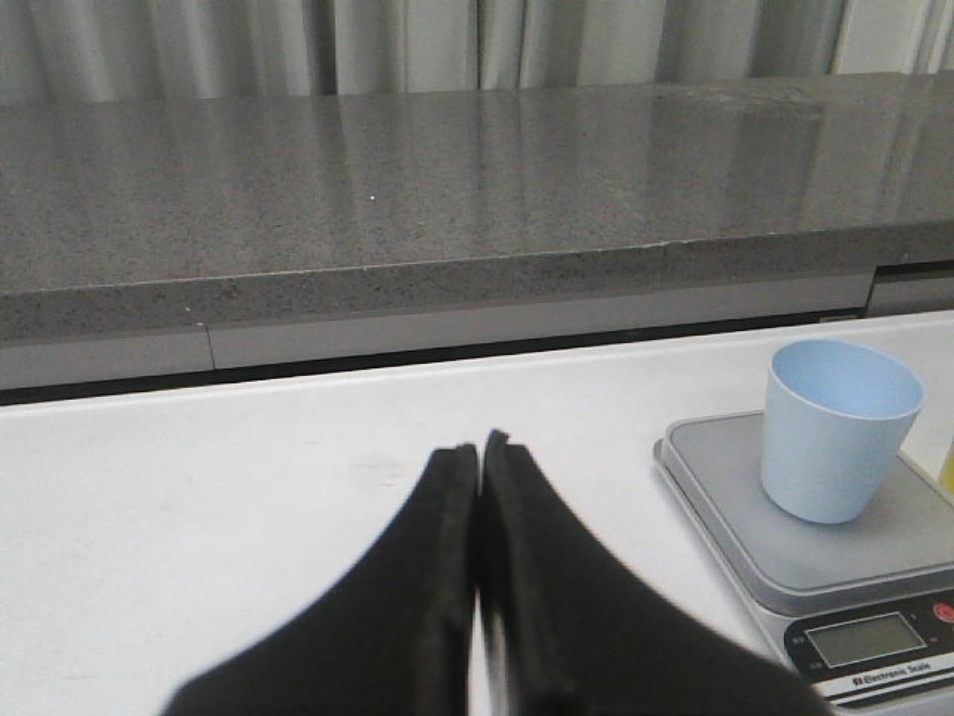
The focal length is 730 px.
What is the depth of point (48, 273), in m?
0.554
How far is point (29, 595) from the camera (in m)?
0.412
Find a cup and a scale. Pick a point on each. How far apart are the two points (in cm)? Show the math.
Cup: at (810, 436), depth ≈ 37.8 cm
Scale: at (850, 600), depth ≈ 37.5 cm
Gap in the image plane ≈ 8.5 cm
Depth gap = 37.8 - 37.5 = 0.3 cm
Distance = sqrt(gap in the image plane^2 + depth gap^2) = sqrt(8.5^2 + 0.3^2) = 8.5 cm
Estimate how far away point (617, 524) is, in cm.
45.9
